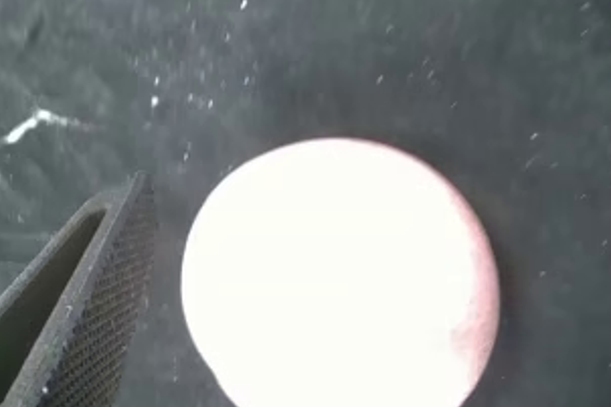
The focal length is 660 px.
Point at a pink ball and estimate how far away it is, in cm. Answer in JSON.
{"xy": [338, 296], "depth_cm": 12.2}
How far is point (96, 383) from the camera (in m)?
0.10
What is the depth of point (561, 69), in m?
0.15
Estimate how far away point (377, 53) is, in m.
0.15
